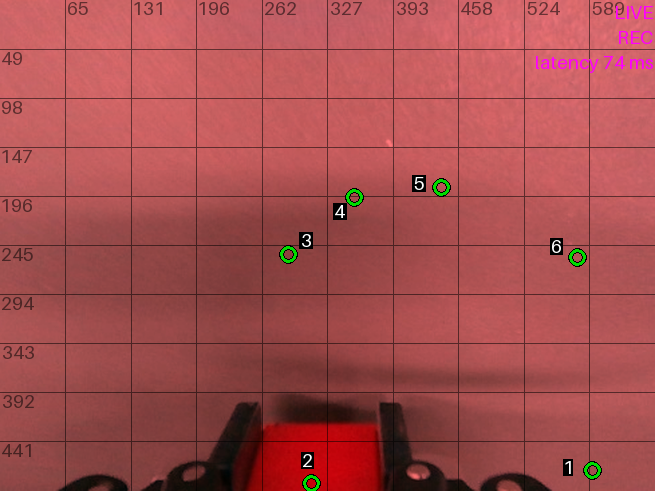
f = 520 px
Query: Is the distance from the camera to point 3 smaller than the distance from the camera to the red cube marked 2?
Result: No
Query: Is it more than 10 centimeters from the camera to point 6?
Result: Yes
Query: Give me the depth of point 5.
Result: The camera is 14.6 centimeters from point 5.
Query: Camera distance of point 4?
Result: That's 14.8 centimeters.
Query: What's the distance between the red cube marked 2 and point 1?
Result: 9.2 centimeters
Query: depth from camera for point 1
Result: Point 1 sits about 15.7 centimeters away.
